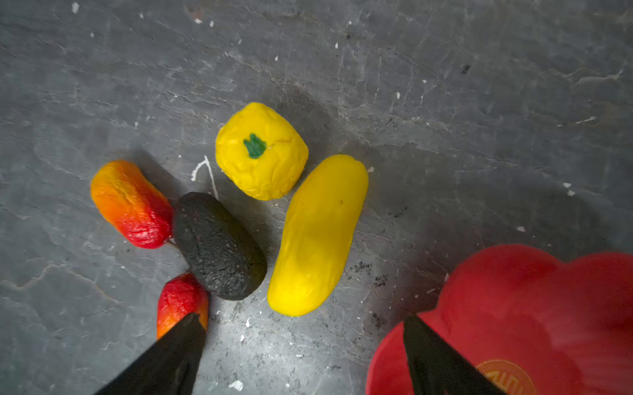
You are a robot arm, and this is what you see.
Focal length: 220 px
At what distance from the camera does point column 302, row 301 appear? Measure in centimeters. -> 15.2 cm
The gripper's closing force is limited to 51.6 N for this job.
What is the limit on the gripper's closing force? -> The closing force is limited to 51.6 N.
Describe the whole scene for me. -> Five pieces that look like play fruit or vegetables are grouped on a scuffed grey surface: two yellow, two red-orange and one very dark. A glossy red bowl with a scalloped shape and a gold emblem sits partly in view at the lower right. Two dark, blurry gripper fingers reach in from the bottom edge.
What's the camera's distance to the bumpy yellow round fruit near column 262, row 150? Measure in centimeters. -> 14.5 cm
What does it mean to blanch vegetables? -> Boil briefly, then cool in ice water
Tell which is farther away: point column 428, row 132 or the long smooth yellow fruit near column 318, row 235. -> point column 428, row 132
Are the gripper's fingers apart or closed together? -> Apart
What is the distance between the camera and point column 71, row 210? Measure in centimeters. -> 21.3 cm
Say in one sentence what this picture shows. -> Several toy-like fruits or vegetables in yellow, red-orange and dark colours lie on a worn grey surface near a red, lobed bowl.
